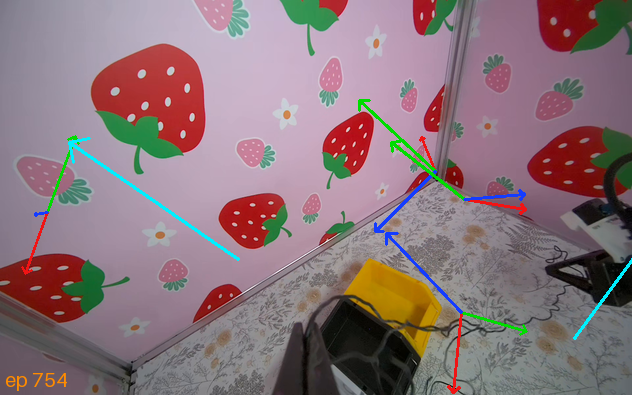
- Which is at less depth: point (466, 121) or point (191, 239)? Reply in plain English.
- point (191, 239)
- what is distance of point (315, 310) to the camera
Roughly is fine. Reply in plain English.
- I'd estimate 23 inches.
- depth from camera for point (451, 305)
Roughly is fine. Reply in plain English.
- 20 inches, roughly.
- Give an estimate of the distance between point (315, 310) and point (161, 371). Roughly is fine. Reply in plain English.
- 16 inches or so.
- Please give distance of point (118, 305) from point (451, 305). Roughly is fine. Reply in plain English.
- Estimated: 31 inches.
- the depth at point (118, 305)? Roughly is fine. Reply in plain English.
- Approximately 21 inches.
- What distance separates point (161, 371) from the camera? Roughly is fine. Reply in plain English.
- Roughly 22 inches.
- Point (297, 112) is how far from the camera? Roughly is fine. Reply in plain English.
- Approximately 21 inches.
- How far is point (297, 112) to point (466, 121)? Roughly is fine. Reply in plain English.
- About 23 inches, straight-line.
